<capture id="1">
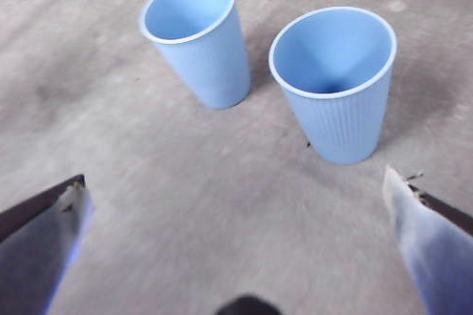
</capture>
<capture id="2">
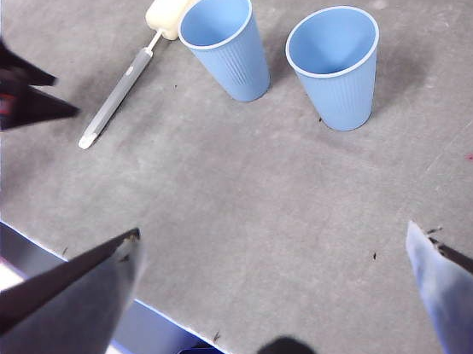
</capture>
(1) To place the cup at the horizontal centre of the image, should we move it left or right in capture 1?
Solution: left
